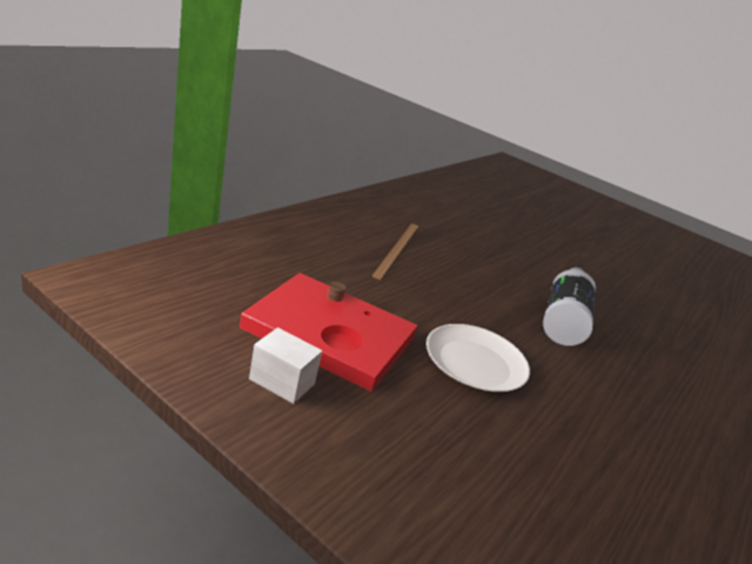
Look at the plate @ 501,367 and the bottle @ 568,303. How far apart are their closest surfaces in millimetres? approx. 81 millimetres
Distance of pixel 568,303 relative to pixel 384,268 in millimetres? approx. 279 millimetres
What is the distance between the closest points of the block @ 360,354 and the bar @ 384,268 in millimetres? approx. 106 millimetres
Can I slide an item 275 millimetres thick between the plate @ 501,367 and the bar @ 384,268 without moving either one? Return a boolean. false
